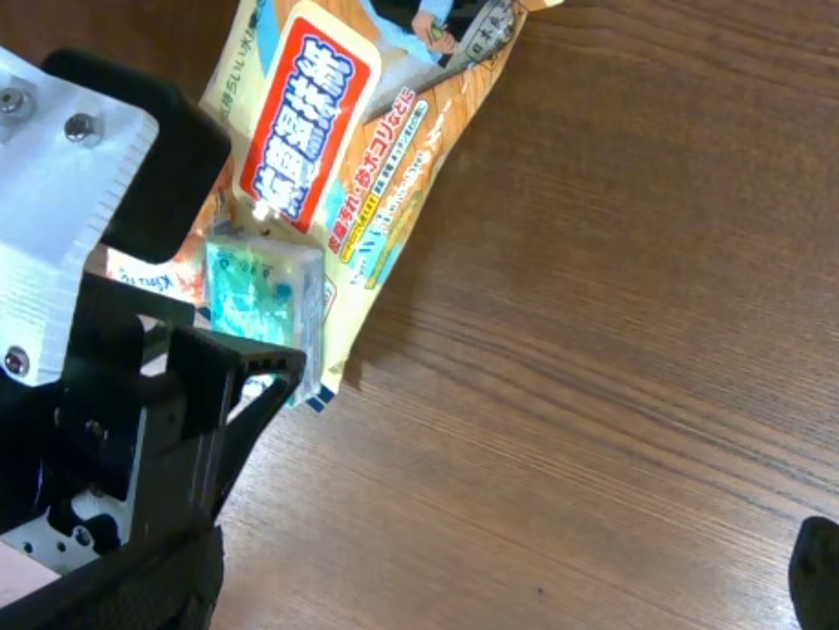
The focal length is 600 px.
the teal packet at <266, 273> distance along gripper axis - 0.170m.
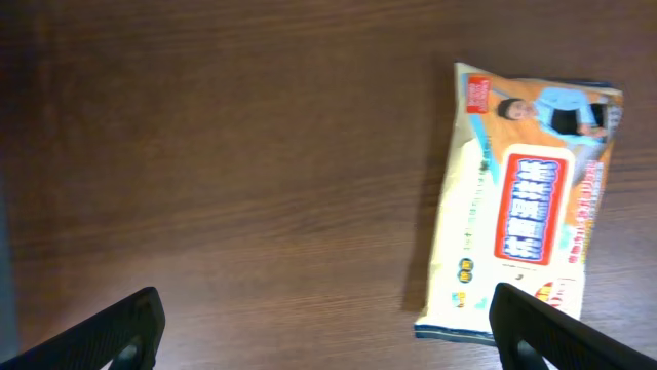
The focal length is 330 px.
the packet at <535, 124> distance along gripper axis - 0.178m.
